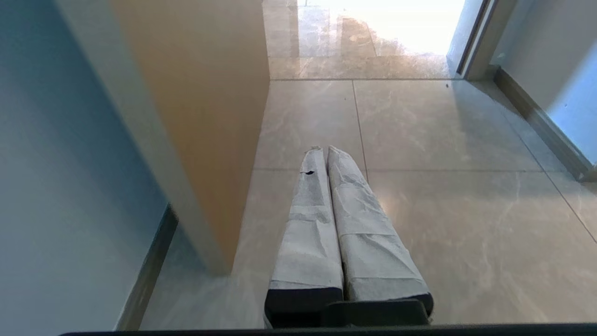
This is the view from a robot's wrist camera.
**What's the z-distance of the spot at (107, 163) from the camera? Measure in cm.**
It's roughly 62.9 centimetres from the lens.

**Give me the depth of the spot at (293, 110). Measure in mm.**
The depth is 1328 millimetres.

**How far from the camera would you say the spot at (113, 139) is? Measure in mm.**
644 millimetres or so.

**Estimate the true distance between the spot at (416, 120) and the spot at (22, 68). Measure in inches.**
Just about 47.4 inches.

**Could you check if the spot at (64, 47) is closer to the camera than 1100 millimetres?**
yes

